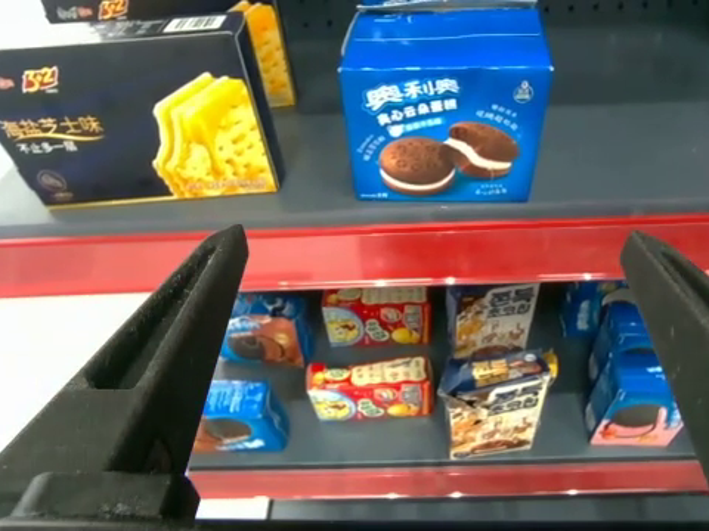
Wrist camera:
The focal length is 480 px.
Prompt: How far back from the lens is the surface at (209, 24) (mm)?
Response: Close to 267 millimetres.

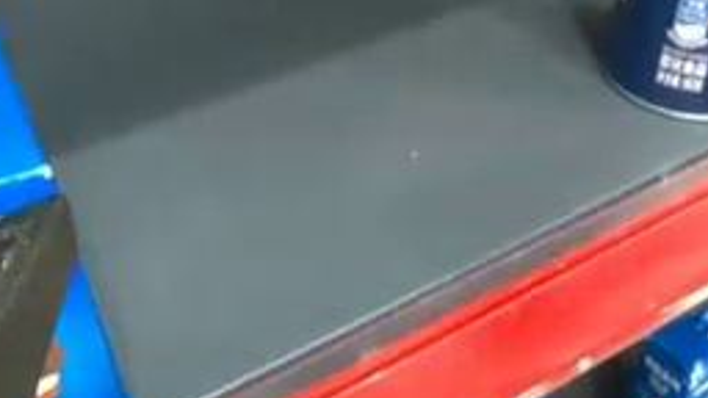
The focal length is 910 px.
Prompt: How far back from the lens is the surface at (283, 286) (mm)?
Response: Close to 265 millimetres.

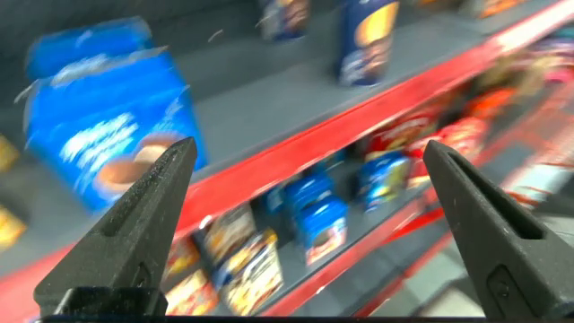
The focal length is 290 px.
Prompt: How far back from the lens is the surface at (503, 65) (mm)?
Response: Close to 959 millimetres.

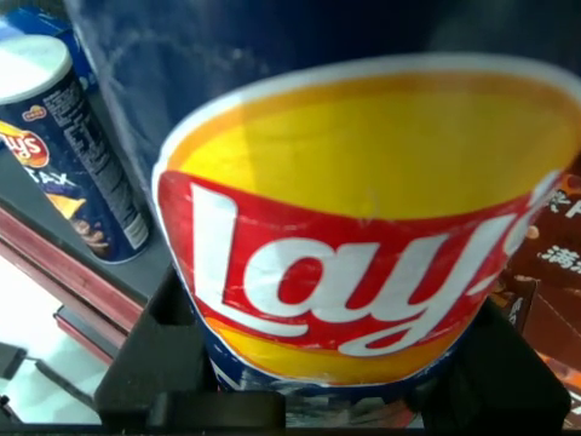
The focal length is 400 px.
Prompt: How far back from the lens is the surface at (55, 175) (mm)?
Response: Close to 303 millimetres.

